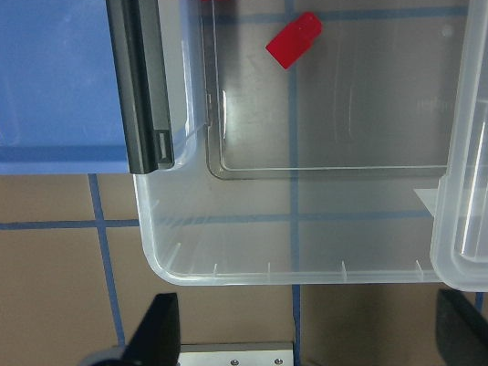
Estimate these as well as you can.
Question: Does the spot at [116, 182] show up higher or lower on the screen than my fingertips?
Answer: higher

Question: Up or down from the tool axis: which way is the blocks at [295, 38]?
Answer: up

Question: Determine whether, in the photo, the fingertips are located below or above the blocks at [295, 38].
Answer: below

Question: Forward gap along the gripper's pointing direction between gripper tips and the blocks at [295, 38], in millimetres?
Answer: 269 mm

